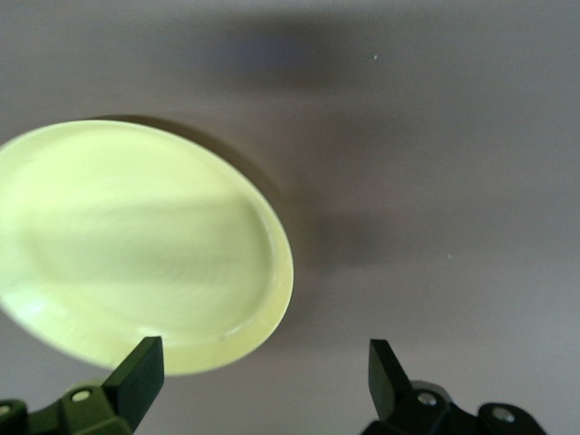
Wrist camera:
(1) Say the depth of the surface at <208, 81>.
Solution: 6.7 inches
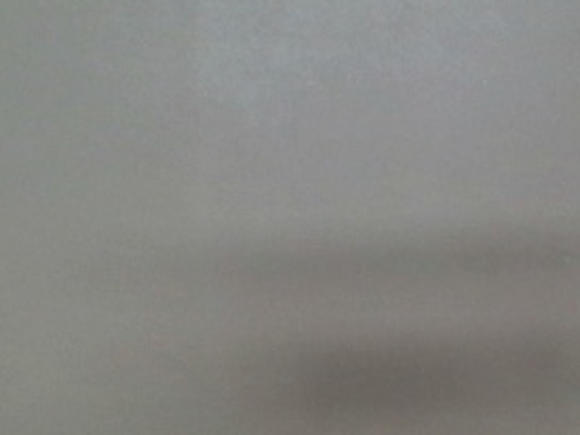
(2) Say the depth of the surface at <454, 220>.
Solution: 21.4 inches
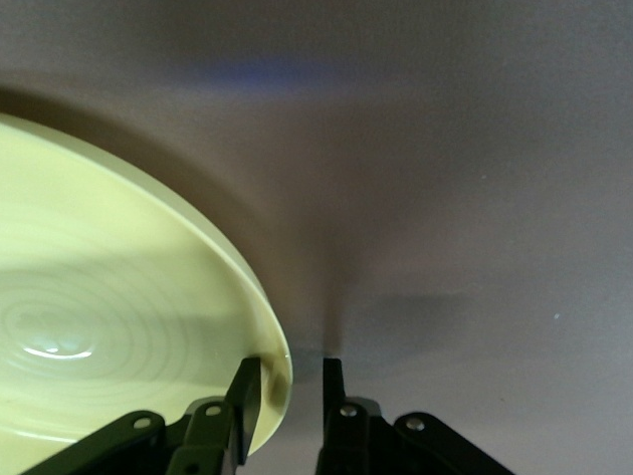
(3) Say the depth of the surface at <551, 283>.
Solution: 5.3 inches
